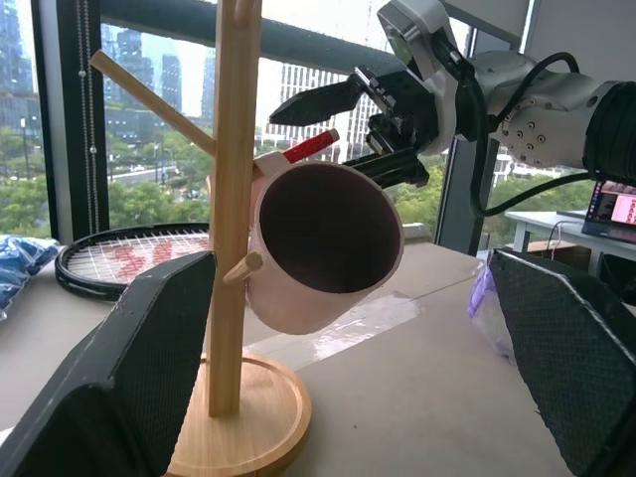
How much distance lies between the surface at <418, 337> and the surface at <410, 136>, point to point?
21.8 centimeters.

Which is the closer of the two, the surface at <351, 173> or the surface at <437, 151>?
The surface at <351, 173>.

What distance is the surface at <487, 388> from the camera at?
33.4 centimeters.

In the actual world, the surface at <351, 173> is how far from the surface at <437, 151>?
12.8 centimeters.

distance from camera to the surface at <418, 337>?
41.1 centimeters.

